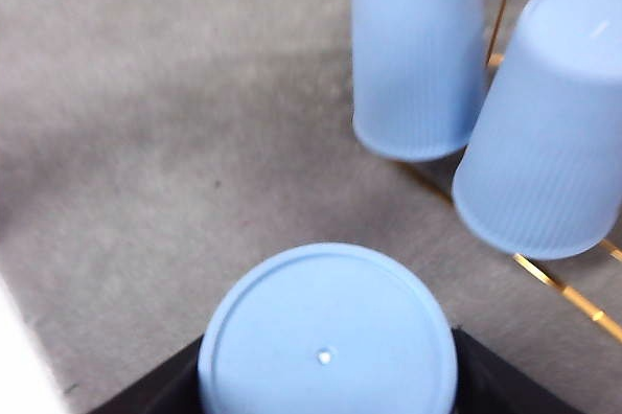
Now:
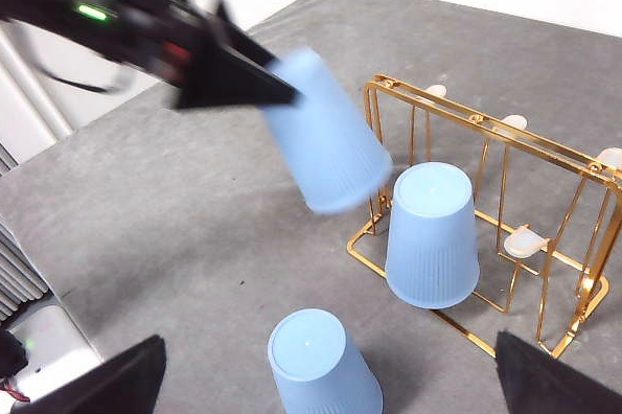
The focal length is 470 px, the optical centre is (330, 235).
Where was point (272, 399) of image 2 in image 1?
hidden
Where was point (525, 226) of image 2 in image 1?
out of view
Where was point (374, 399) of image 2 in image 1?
hidden
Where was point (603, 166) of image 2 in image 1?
out of view
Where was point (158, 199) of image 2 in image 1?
[105, 53]
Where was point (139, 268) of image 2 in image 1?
[68, 149]
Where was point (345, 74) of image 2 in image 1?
out of view
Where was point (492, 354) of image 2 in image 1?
[612, 334]
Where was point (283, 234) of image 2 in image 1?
[284, 117]
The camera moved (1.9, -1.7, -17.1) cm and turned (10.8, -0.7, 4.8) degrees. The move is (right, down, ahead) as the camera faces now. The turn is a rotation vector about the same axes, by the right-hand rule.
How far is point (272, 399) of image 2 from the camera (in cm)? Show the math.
Match in image 1: hidden, so can't triangulate
Estimated depth ≈ 42.1 cm
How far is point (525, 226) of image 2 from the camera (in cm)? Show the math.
Match in image 1: out of view, so can't triangulate
Estimated depth ≈ 31.4 cm
